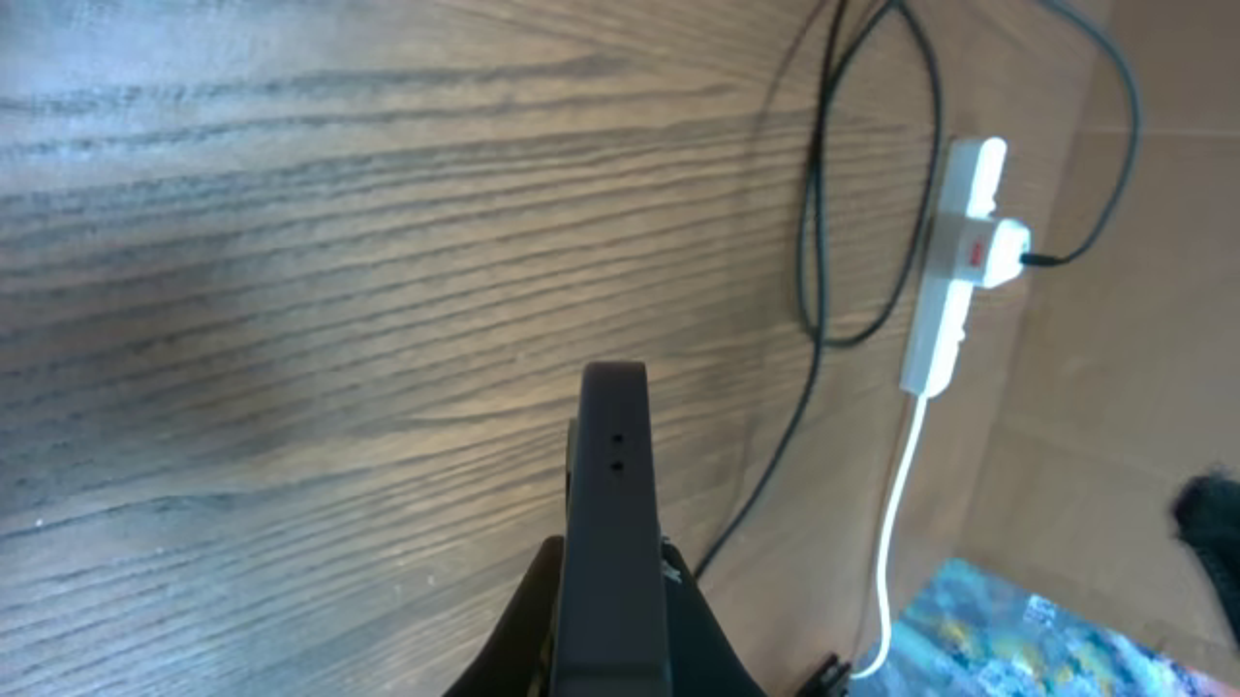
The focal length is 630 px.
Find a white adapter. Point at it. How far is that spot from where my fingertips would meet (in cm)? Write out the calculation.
Where the fingertips would meet: at (615, 572), depth ≈ 9.5 cm
White adapter: at (979, 242), depth ≈ 45.7 cm
Ahead = object depth - fingertip depth = 45.7 - 9.5 = 36.2 cm
Right of the fingertips ≈ 26.2 cm
Down from the fingertips ≈ -11.1 cm
Straight-line distance = √(ahead² + right² + down²) = √(36.2² + 26.2² + (-11.1)²) = 46.0 cm
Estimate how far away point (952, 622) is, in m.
0.958
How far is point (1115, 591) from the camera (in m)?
0.782
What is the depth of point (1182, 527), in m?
0.195
